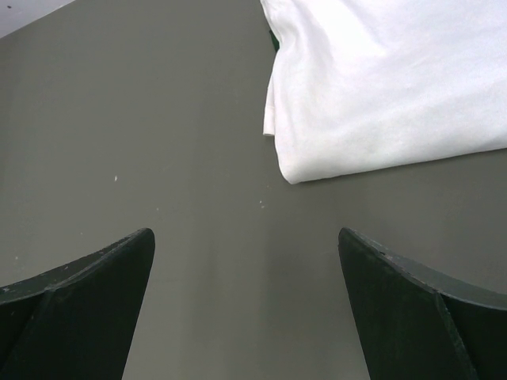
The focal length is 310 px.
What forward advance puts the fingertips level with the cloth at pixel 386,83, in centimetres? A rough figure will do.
About 12 cm, forward only.
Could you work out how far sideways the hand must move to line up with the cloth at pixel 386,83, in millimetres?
100 mm right or so.
